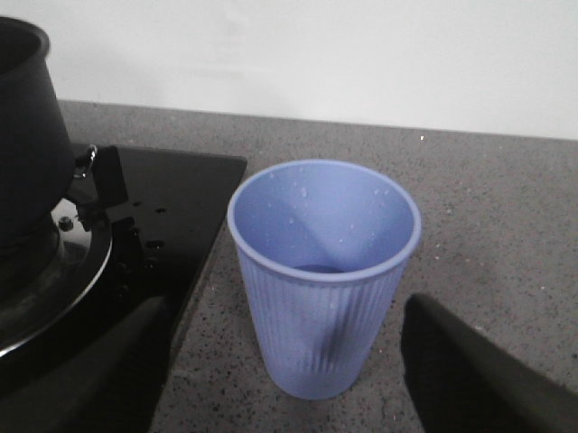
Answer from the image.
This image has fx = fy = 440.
**How far sideways must you move the gripper to be aligned with the pale blue ribbed cup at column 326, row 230? Use a full sentence.**
In the left-right direction, the pale blue ribbed cup is displaced from the claw by 20 mm right.

**if the hand moves 190 mm straight ahead, does it still fall short of the pale blue ribbed cup
Answer yes or no.**
No.

